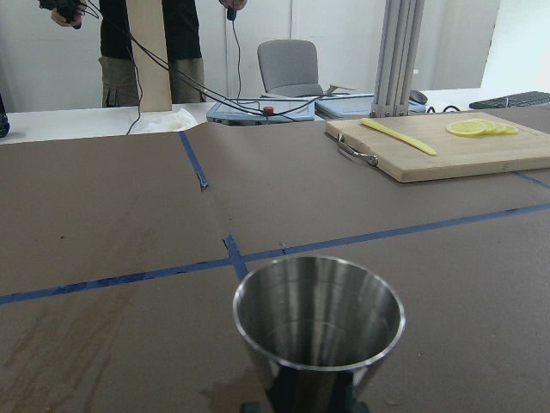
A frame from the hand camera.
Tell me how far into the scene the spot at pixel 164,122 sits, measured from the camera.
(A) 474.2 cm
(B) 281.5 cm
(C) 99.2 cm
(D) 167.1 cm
C
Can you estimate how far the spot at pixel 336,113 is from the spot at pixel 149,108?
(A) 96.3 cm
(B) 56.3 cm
B
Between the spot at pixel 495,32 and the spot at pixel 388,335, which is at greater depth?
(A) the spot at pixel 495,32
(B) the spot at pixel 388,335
A
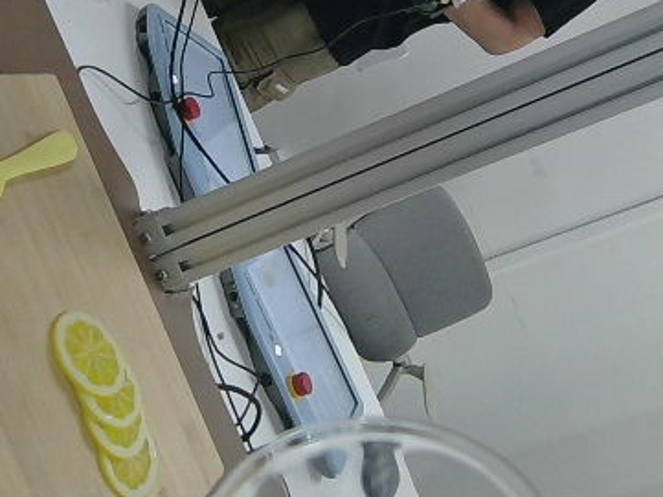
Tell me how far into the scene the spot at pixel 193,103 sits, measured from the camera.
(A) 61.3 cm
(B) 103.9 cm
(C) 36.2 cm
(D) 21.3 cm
B
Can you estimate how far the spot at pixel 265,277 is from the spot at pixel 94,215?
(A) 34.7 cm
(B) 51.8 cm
B
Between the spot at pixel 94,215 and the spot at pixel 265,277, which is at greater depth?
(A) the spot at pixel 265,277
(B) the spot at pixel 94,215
A
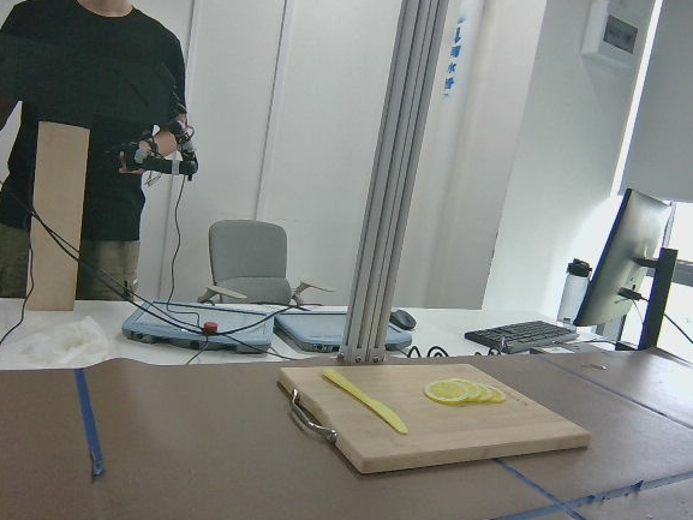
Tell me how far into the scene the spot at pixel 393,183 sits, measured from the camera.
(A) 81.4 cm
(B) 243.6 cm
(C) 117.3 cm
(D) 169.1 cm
A
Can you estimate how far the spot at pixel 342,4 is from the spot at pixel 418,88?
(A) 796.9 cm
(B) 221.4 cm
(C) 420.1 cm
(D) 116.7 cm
B
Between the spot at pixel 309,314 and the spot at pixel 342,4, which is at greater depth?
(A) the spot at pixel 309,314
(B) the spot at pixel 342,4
B
